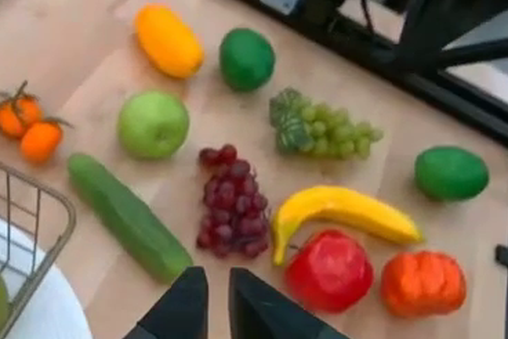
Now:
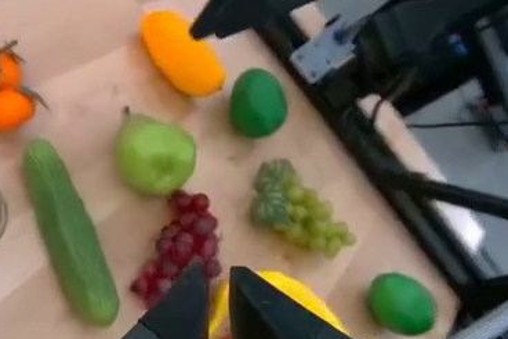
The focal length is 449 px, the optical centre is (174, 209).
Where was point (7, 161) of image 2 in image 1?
[57, 181]
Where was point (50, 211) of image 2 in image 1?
[106, 205]
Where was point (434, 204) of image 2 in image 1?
[450, 72]
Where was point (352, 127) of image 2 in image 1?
[343, 35]
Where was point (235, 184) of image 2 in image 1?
[254, 127]
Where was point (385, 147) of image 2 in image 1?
[386, 42]
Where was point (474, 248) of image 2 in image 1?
out of view
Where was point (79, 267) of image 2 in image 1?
[147, 240]
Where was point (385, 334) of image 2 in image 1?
[446, 206]
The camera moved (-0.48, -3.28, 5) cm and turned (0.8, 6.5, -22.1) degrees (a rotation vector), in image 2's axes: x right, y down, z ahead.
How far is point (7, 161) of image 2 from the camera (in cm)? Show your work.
Match in image 1: (57, 181)
Lens distortion: small
Without the rotation = (57, 181) rotated by (-0.8, -6.5, 22.1) degrees = (21, 133)
Parallax in y = 133 - 161 = -28 px
Pixels from centre = 133 - 209 = -76 px
Depth = (focal length · move down - pixels from centre · move ahead) / parallax = (449 · (-3.28) - (-76) · 5) / (-28) = (-1472.72 - (-380)) / (-28) = -1092.72 / (-28) = 39.0 cm
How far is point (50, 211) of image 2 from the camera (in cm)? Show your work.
Match in image 1: (106, 205)
Lens distortion: small
Without the rotation = (106, 205) rotated by (-0.8, -6.5, 22.1) degrees = (60, 175)
Parallax in y = 175 - 211 = -36 px
Pixels from centre = 175 - 209 = -34 px
Depth = (focal length · move down - pixels from centre · move ahead) / parallax = (449 · (-3.28) - (-34) · 5) / (-36) = (-1472.72 - (-170)) / (-36) = -1302.72 / (-36) = 36.2 cm
